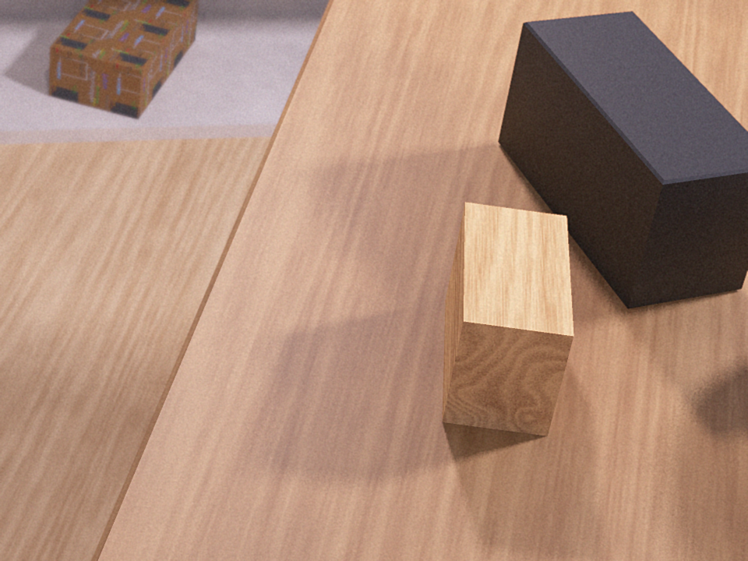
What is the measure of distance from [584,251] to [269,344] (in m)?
0.107

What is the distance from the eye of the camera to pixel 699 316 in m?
0.527

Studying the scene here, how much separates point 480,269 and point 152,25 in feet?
4.740

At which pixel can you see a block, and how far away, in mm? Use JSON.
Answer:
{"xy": [507, 319], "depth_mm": 458}

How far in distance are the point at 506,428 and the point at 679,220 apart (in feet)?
0.267

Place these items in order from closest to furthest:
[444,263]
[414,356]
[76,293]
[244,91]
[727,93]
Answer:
[414,356] → [444,263] → [727,93] → [76,293] → [244,91]

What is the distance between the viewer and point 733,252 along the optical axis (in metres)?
0.527

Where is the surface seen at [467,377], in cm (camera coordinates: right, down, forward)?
(2.4, 2.5, 46.6)

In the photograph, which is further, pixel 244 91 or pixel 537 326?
pixel 244 91

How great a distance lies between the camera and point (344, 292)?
513 mm

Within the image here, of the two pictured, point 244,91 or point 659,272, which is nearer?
point 659,272

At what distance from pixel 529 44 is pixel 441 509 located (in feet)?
0.550

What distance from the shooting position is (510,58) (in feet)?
2.057

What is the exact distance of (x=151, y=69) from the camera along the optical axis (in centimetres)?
183.6

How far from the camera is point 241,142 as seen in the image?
1.860 m

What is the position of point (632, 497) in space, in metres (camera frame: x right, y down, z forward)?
(0.066, 0.055, 0.463)

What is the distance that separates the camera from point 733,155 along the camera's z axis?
1.679 feet

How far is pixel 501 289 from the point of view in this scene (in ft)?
1.534
